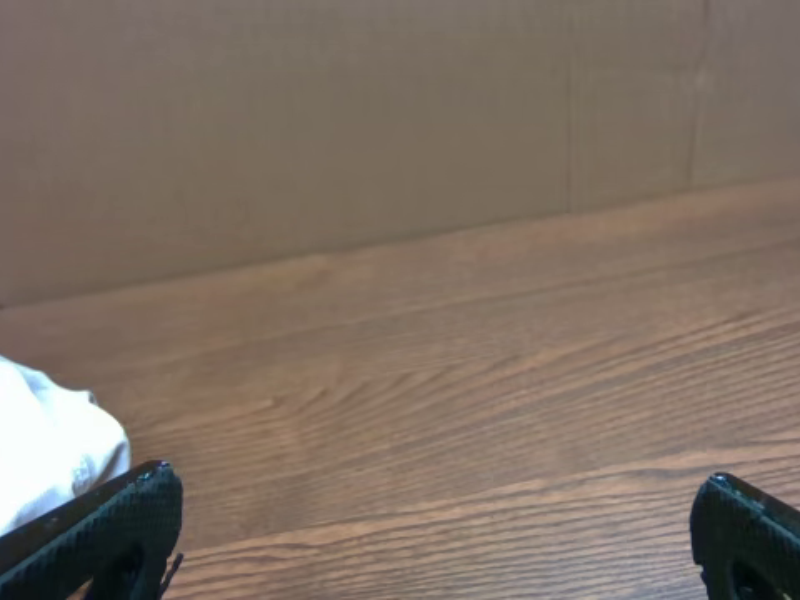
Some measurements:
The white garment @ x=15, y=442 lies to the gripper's left.
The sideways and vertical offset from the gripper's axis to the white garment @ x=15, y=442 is 0.204 metres to the left and 0.102 metres down.
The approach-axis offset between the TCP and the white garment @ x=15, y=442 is 0.130 metres.
